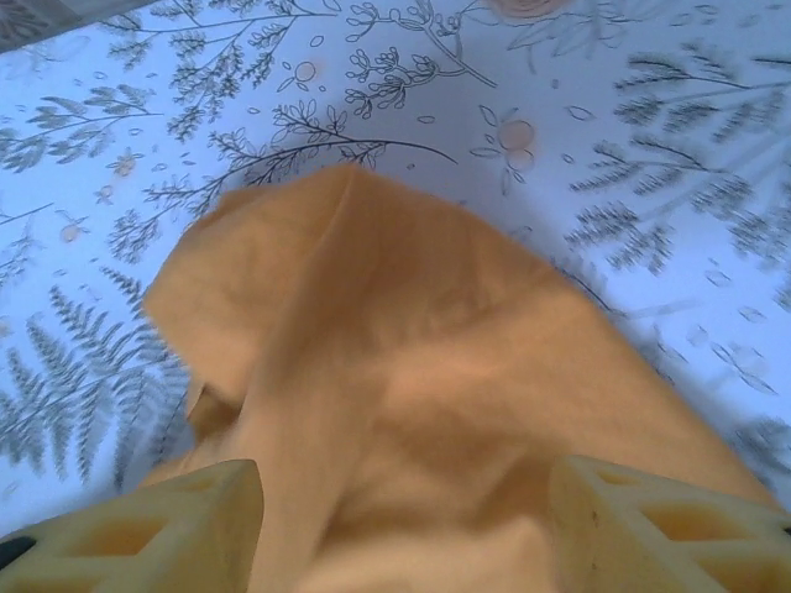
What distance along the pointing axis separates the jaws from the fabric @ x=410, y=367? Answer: 6.5cm forward.
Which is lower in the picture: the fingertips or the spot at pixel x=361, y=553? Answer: The spot at pixel x=361, y=553.
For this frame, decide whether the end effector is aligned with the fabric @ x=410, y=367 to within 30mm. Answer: yes
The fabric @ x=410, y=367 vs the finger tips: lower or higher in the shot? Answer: Higher.
